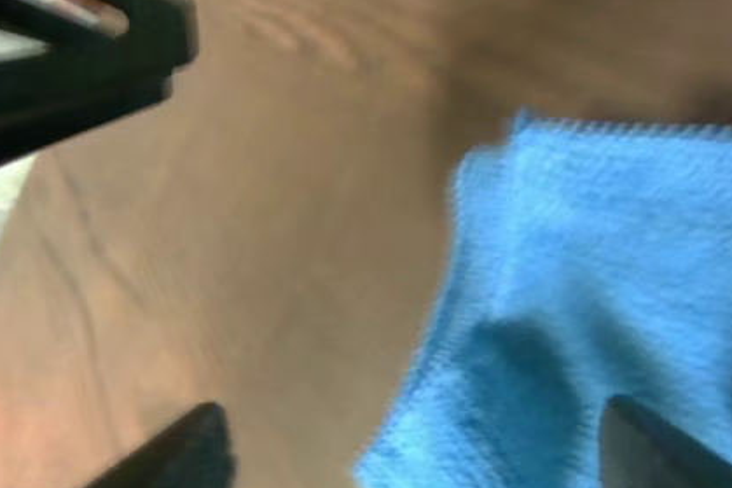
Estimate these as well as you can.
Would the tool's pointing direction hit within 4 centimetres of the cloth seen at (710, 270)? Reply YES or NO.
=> NO
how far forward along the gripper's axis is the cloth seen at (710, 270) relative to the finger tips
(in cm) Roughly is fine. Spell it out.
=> two centimetres
